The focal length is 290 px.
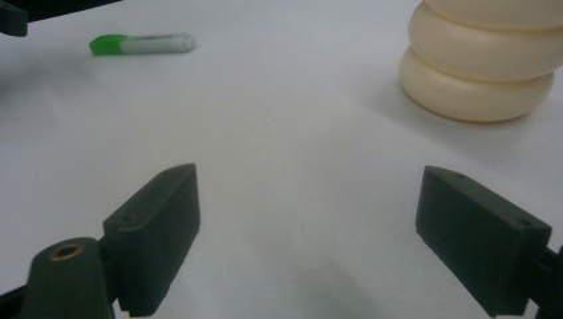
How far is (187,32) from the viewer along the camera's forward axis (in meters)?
0.357

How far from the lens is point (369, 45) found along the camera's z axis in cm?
30.6

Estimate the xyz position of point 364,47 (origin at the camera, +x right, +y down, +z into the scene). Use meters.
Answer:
(0.089, -0.119, 0.305)

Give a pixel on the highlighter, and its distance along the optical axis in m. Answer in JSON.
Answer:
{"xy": [142, 44], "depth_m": 0.325}

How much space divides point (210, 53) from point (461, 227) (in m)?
0.301

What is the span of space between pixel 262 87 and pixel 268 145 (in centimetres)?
7.7

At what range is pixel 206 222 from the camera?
17.2 centimetres

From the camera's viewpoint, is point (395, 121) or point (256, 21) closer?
point (395, 121)

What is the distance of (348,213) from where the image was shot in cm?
17.1

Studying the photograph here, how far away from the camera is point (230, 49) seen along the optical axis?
319 mm

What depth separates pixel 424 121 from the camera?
0.221m

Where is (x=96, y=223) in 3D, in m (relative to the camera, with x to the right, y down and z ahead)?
(-0.114, 0.040, 0.176)

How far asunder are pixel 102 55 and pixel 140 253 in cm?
34.9

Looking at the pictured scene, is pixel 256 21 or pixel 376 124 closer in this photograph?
pixel 376 124

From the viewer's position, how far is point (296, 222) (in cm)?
16.9

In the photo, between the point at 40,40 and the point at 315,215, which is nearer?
the point at 315,215

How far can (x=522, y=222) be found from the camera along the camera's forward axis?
0.214 ft

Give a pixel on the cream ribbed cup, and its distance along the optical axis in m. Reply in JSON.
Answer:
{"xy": [481, 67], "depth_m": 0.180}

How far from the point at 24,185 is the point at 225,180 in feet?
0.470
